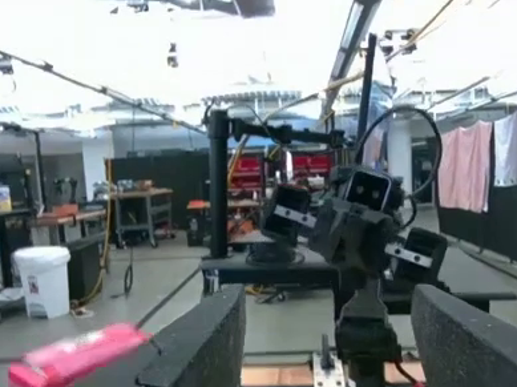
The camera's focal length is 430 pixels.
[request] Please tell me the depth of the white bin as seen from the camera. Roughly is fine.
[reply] 12 feet
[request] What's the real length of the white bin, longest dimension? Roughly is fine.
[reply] 2 feet
